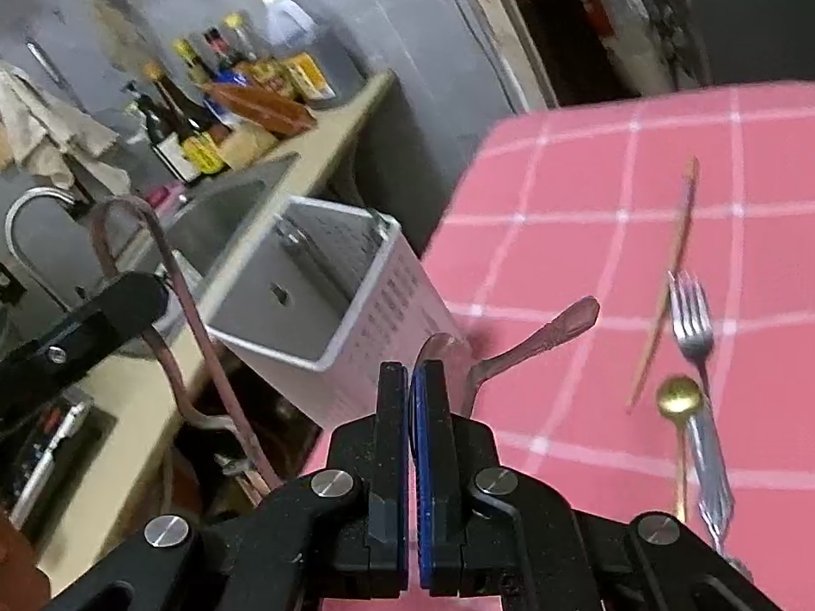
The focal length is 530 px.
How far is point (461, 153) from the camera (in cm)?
105.6
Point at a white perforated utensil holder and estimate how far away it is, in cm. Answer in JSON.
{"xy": [378, 328], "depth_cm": 30.8}
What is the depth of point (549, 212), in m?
0.47
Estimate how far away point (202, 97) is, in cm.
103.1
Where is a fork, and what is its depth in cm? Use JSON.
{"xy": [694, 332], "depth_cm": 31.3}
